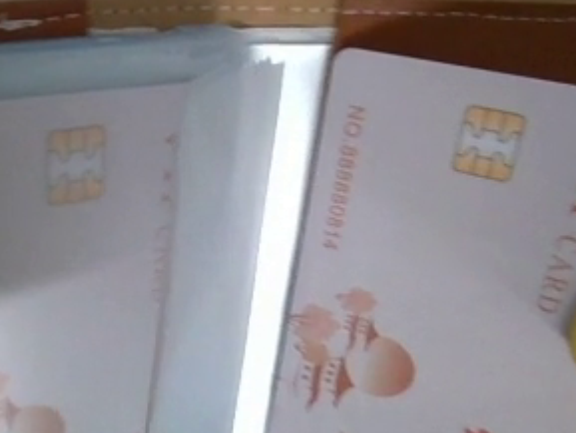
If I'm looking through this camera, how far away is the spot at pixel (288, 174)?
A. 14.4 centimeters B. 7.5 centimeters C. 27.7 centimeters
A
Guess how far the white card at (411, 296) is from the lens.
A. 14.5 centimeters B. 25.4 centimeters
A
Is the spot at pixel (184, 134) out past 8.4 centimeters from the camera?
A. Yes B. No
A
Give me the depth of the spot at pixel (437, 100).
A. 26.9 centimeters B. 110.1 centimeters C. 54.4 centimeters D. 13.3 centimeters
D
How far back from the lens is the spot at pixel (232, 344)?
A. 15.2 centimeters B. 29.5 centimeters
A
